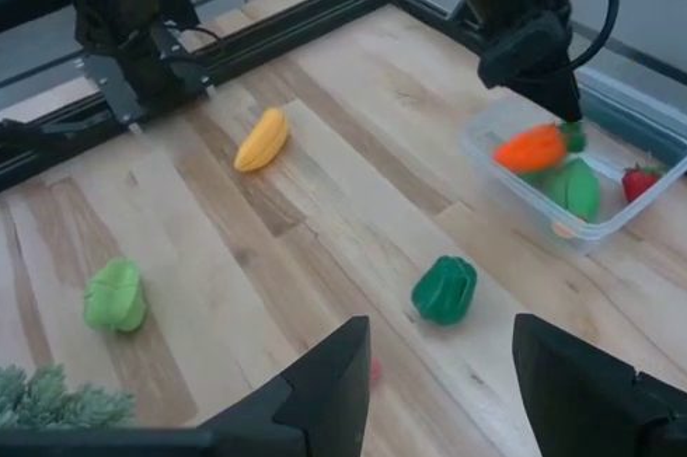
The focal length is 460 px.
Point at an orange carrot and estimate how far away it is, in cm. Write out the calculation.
Position in the image: (533, 152)
Endpoints: (523, 131), (535, 170)
Size in the image = sqrt((535 - 523)^2 + (170 - 131)^2) = 41 px
Physical size ≈ 3.9 cm
Distance from the camera = focal length * physical size / size in the image = 460 * 3.9 / 41 = 43.8 cm
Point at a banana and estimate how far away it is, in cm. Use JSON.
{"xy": [262, 145], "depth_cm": 50.6}
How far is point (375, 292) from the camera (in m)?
0.411
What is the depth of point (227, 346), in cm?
39.4
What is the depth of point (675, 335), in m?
0.361
